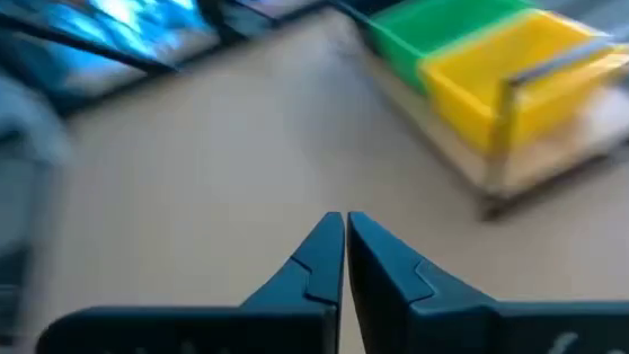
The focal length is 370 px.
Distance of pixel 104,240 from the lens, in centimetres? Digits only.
54.5

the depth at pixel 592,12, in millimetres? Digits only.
583

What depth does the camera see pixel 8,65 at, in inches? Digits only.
27.3

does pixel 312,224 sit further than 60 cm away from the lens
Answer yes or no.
No.

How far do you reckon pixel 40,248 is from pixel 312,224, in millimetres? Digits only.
446

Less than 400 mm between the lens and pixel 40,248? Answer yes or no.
No.

